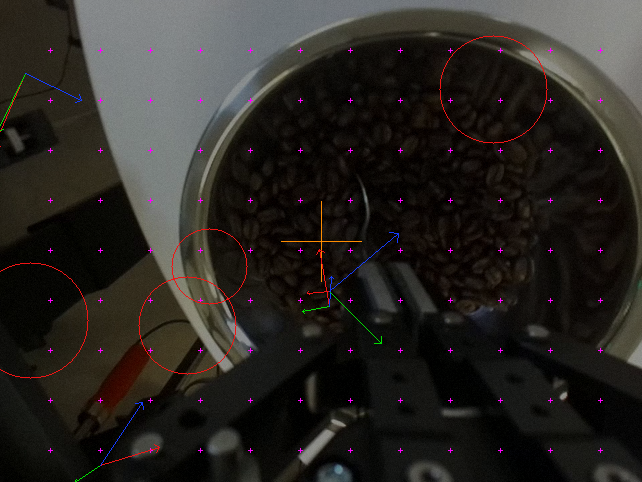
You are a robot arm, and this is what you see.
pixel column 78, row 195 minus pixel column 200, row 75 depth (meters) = 0.974
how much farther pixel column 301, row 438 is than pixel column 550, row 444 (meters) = 0.035
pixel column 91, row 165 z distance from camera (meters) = 1.218
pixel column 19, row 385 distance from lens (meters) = 0.262
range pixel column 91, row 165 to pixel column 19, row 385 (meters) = 1.078
